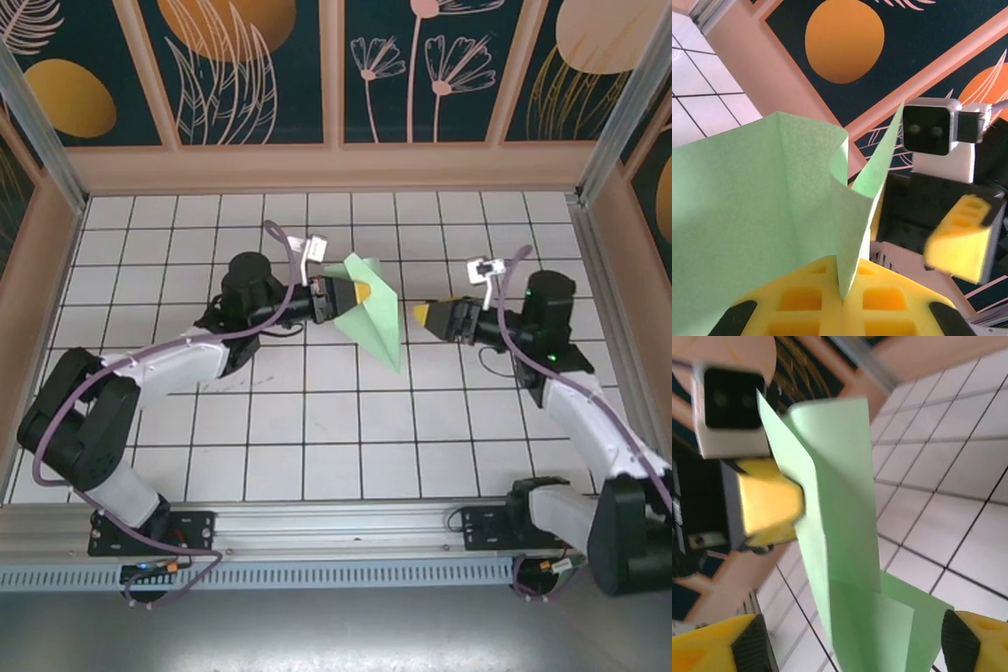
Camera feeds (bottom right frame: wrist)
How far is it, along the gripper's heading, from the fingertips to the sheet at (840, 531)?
6.2 centimeters.
